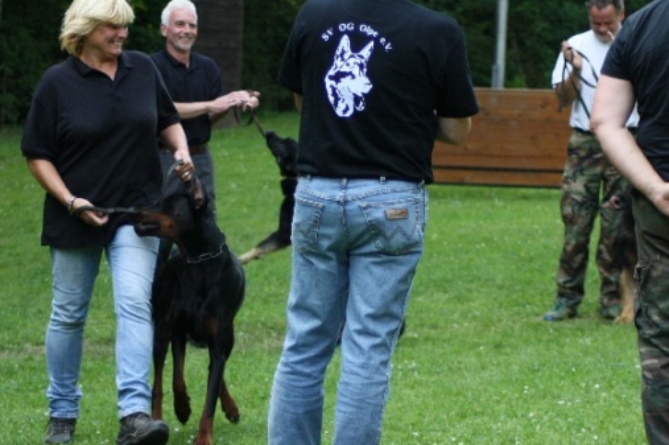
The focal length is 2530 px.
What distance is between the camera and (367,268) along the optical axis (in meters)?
8.15

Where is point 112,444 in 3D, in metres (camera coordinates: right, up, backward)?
(-1.01, -1.01, -11.49)

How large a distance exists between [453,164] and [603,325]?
15.5 metres

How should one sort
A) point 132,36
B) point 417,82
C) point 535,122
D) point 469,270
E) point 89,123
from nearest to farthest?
1. point 417,82
2. point 89,123
3. point 469,270
4. point 535,122
5. point 132,36

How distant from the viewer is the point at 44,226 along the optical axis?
1137cm

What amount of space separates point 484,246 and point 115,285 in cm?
1385

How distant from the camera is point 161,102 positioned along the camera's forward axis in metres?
11.8

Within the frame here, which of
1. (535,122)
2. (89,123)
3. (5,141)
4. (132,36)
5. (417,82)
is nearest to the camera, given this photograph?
(417,82)

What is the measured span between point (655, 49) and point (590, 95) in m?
8.90

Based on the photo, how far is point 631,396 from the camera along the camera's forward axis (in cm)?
1319

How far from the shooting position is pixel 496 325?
1803 centimetres

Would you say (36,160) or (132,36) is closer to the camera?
(36,160)

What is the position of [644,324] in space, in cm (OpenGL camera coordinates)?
(104, -34, -854)

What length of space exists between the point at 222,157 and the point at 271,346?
2201 centimetres

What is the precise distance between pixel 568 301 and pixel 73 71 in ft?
25.2

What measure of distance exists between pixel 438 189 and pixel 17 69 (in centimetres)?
1477

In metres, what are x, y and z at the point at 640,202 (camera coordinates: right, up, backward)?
(1.03, 0.07, -8.53)

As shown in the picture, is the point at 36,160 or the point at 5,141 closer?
the point at 36,160

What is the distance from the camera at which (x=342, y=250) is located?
822cm

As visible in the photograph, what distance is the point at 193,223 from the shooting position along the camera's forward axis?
11.5 metres

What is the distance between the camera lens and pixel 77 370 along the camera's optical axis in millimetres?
11711

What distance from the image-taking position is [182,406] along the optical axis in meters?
12.1

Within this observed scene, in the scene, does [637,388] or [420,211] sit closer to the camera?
[420,211]
